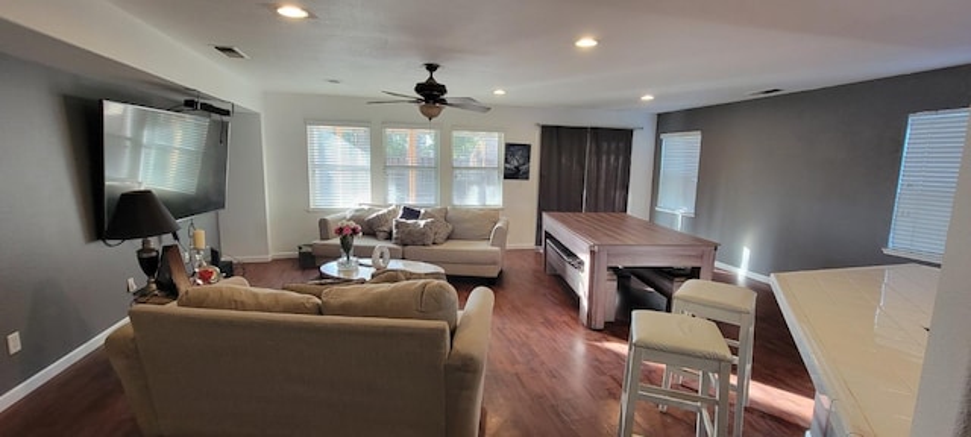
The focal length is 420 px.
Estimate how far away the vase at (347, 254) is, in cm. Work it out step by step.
Opposite edges: (346, 234), (347, 270)
Real span ~ 33.0 cm
Apparent span = sqrt((347 - 346)**2 + (270 - 234)**2) = 36 px
Distance from the camera = focal length * real span / apparent span = 420 * 33.0 / 36 = 385.0 cm
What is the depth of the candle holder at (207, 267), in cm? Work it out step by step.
Opposite edges: (203, 249), (203, 284)
Real span ~ 23.1 cm
Apparent span = 284 - 249 = 35 px
Distance from the camera = focal length * real span / apparent span = 420 * 23.1 / 35 = 277.2 cm
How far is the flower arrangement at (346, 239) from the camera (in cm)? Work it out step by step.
Opposite edges: (357, 223), (343, 262)
Real span ~ 38.0 cm
Apparent span = sqrt((357 - 343)**2 + (262 - 223)**2) = 41 px
Distance from the camera = focal length * real span / apparent span = 420 * 38.0 / 41 = 389.3 cm
